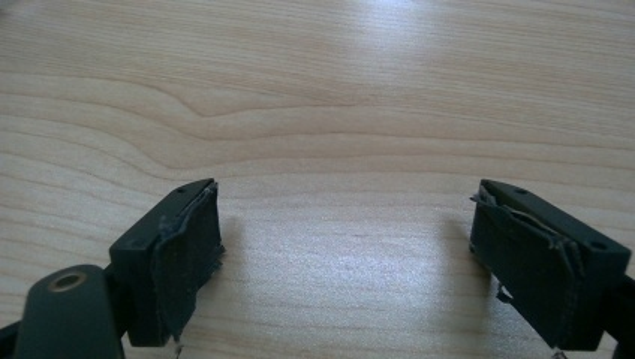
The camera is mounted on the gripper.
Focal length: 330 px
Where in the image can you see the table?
column 315, row 112

